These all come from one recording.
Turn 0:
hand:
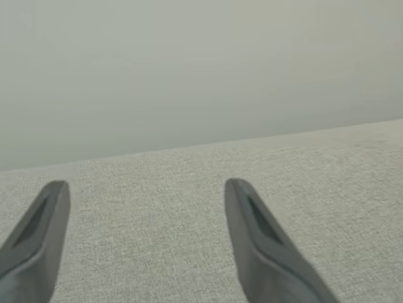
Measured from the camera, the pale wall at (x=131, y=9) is 54.0 centimetres away.
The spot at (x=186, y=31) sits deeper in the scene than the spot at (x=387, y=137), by 11.2 centimetres.
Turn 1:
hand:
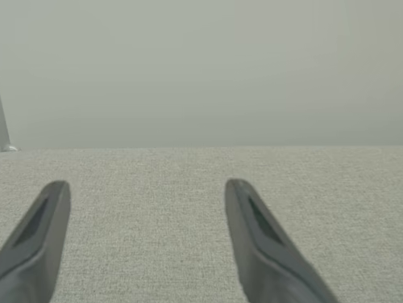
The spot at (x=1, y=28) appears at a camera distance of 64.2 centimetres.
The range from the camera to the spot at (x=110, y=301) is 26.6 centimetres.
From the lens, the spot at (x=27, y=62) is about 67.1 centimetres away.
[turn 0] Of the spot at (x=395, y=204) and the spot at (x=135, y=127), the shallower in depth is the spot at (x=395, y=204).
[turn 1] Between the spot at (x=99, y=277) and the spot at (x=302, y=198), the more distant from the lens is the spot at (x=302, y=198).
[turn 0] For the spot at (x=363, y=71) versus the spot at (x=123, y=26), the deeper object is the spot at (x=363, y=71).
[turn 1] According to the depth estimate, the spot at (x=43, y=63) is 67.3 centimetres from the camera.
